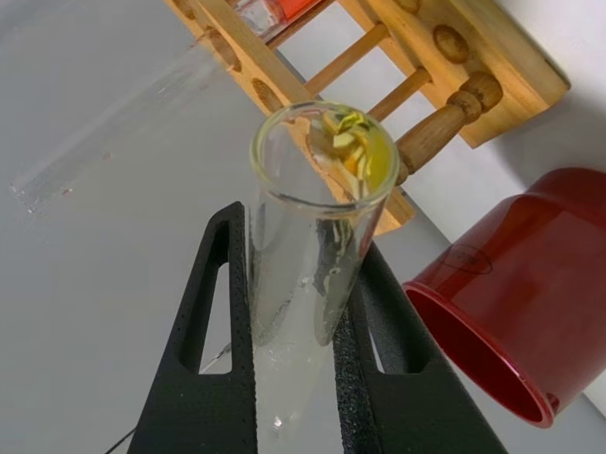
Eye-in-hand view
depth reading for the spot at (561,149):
23.3 centimeters.
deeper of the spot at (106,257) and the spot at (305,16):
The spot at (106,257).
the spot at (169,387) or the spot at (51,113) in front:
The spot at (169,387).
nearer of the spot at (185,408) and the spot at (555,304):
The spot at (185,408).
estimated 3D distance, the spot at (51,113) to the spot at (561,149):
36.8 centimeters.
